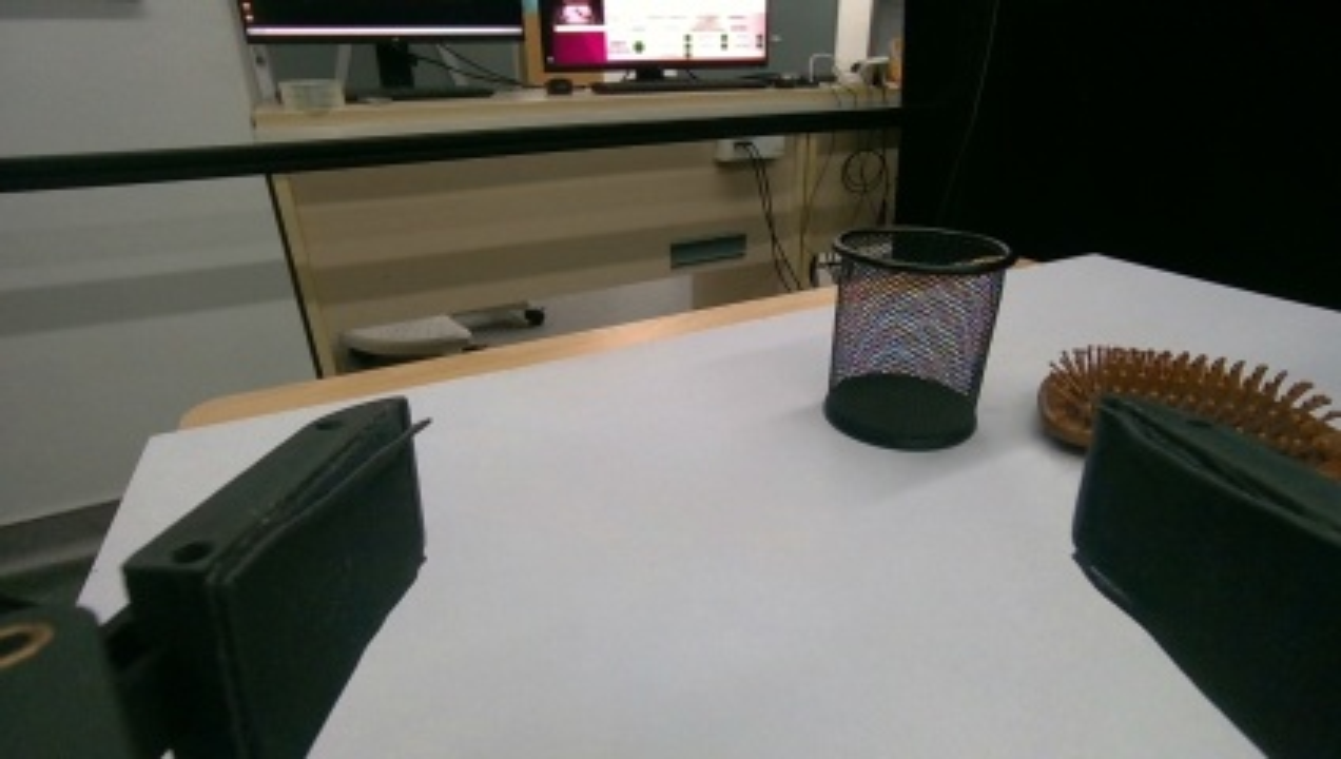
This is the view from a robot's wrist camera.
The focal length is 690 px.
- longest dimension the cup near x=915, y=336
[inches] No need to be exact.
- I'd guess 5in.
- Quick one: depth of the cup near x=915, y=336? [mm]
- It's 334mm away.
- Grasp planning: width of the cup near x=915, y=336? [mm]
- It's about 78mm across.
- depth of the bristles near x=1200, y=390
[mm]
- It's about 358mm away.
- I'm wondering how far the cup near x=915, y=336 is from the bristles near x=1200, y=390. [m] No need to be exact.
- They're about 0.16m apart.
